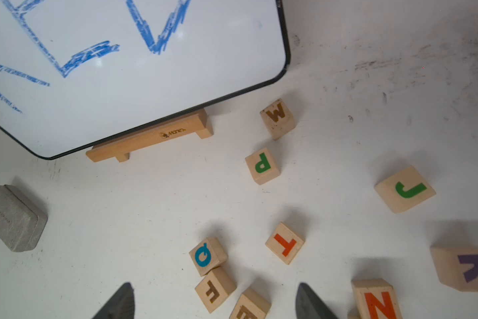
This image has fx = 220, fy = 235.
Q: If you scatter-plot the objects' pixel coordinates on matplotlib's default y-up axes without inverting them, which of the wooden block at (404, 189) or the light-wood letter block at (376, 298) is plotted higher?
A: the light-wood letter block
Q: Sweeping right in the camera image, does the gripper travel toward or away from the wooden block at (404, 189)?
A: toward
